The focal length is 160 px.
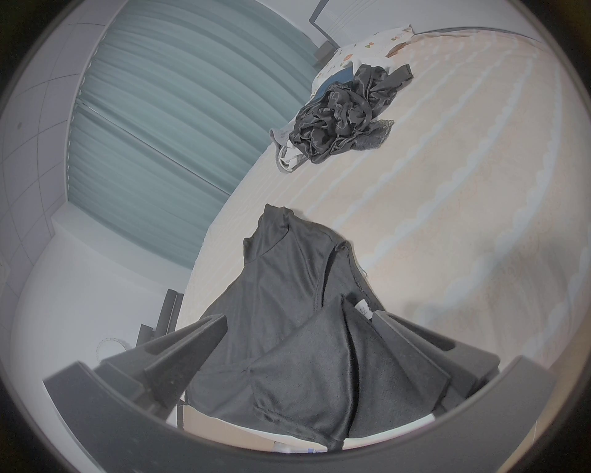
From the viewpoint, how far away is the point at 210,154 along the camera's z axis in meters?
1.37

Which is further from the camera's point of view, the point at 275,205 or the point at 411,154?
the point at 275,205

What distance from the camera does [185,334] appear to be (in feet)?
0.20

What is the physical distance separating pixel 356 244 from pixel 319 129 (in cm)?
26.7

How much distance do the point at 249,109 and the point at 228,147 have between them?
411mm

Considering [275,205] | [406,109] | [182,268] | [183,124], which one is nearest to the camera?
[406,109]

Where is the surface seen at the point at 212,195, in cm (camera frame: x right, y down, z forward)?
(-94.8, -46.4, 165.9)

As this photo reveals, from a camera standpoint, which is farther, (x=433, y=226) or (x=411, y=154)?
(x=411, y=154)

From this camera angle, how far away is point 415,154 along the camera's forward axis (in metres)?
0.16

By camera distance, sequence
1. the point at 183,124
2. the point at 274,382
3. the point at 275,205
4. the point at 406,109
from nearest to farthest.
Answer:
the point at 274,382 → the point at 406,109 → the point at 275,205 → the point at 183,124

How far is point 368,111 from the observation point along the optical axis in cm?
25.6

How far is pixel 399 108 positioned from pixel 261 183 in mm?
566

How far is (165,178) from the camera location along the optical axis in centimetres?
139.9

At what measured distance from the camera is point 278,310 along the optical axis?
220mm

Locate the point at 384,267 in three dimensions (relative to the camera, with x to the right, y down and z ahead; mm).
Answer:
(88, 31, 144)

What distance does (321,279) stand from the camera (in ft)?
0.62

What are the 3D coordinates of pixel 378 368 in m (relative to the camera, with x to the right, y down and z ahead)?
(0.066, 0.104, 0.094)

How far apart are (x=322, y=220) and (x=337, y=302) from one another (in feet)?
0.44

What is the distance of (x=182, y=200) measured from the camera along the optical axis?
1.62m

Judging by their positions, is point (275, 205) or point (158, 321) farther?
point (158, 321)

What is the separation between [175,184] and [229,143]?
0.78m

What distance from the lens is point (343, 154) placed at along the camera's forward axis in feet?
0.95

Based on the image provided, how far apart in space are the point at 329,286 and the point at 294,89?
166.6cm
